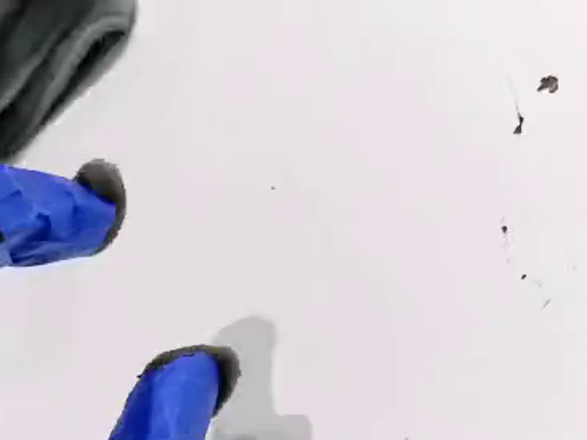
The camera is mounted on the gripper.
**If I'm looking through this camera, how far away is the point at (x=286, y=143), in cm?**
approximately 19.8cm

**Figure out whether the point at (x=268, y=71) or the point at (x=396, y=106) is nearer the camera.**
the point at (x=396, y=106)

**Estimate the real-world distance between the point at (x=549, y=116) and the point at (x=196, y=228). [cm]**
approximately 10.2cm

